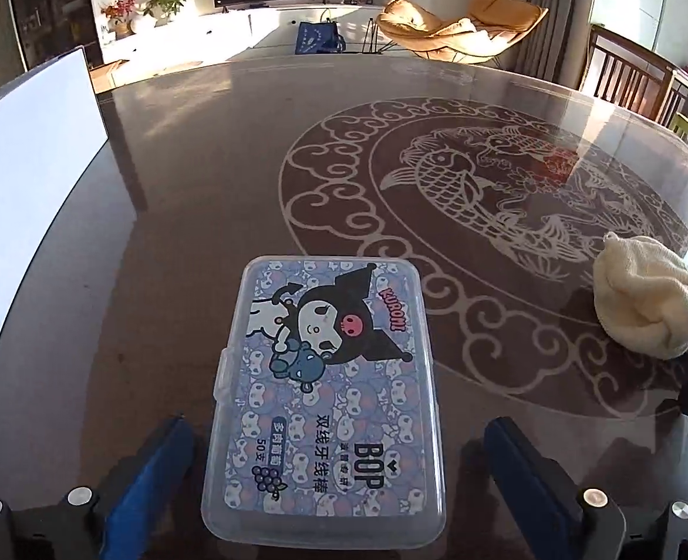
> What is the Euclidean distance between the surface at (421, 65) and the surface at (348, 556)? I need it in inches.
Straight line: 20.4 inches.
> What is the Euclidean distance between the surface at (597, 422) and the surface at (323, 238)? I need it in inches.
Straight line: 5.9 inches.
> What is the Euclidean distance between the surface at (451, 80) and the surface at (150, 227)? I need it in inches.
Straight line: 15.0 inches.
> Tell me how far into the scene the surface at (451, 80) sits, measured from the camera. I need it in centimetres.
Around 38.4 centimetres.
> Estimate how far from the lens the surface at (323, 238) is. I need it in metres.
Approximately 0.175 metres.
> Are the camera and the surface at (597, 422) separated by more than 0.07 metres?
yep
